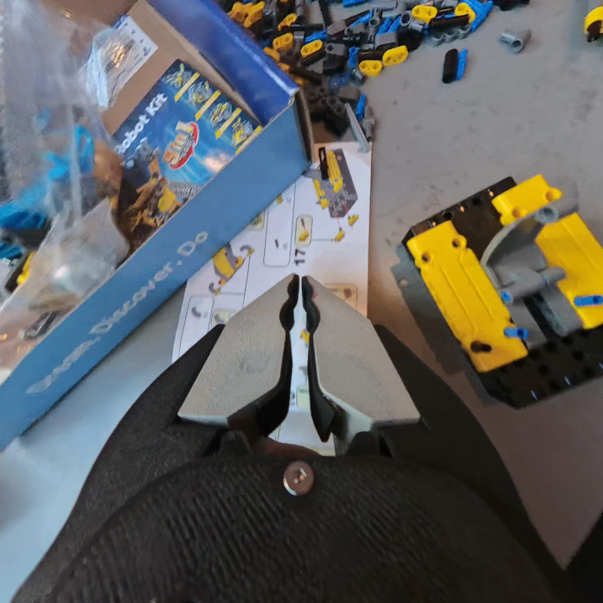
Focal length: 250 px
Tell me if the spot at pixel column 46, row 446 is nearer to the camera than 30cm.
yes
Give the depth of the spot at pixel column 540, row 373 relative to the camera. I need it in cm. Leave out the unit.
12.5
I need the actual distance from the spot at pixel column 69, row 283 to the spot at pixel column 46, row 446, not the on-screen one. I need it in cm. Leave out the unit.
16.5
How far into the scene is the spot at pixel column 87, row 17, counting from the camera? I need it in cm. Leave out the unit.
20.6
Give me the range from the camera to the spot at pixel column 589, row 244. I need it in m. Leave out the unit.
0.117
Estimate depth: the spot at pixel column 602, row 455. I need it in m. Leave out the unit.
0.135
